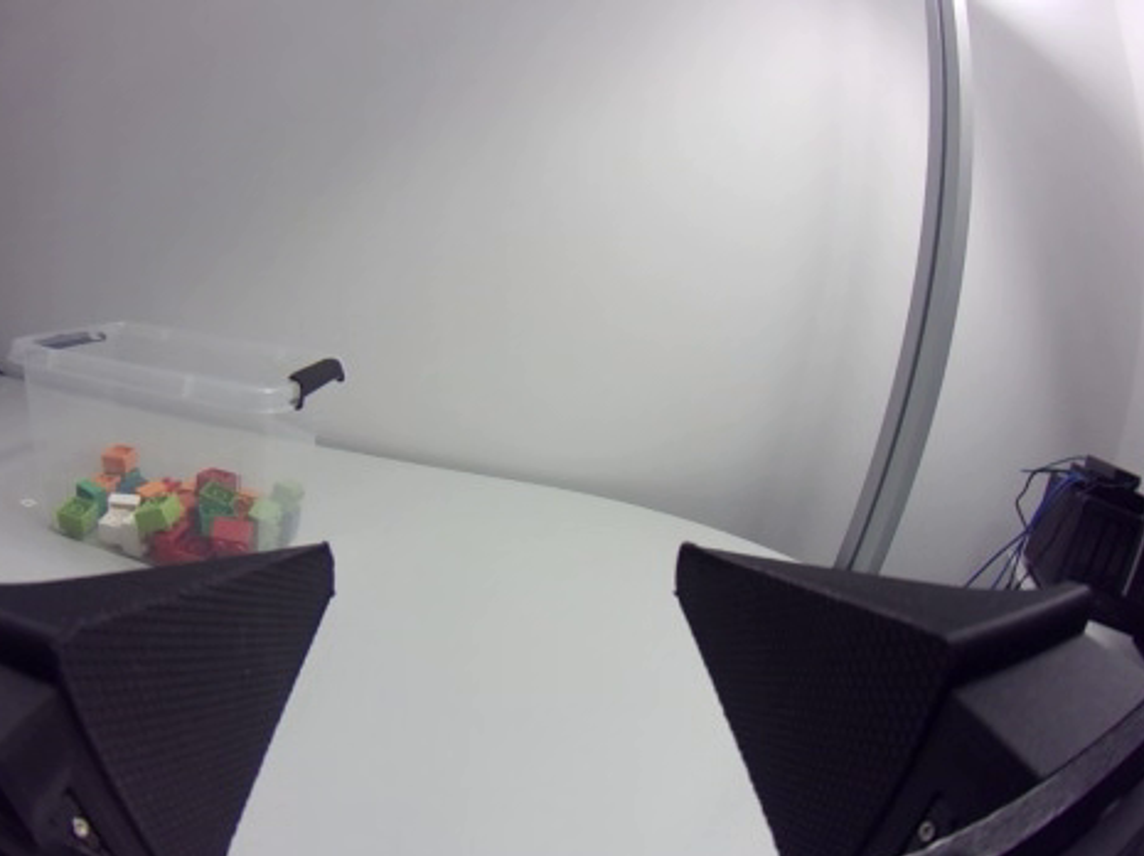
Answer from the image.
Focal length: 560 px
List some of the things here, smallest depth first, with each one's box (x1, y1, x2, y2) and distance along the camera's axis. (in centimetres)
- clear plastic storage box: [10, 322, 344, 563]; 35.7 cm
- small colored block: [101, 445, 138, 475]; 36.2 cm
- small colored block: [135, 494, 185, 536]; 37.9 cm
- small colored block: [57, 497, 98, 539]; 38.2 cm
- small colored block: [209, 517, 256, 556]; 38.4 cm
- small colored block: [248, 499, 283, 551]; 39.8 cm

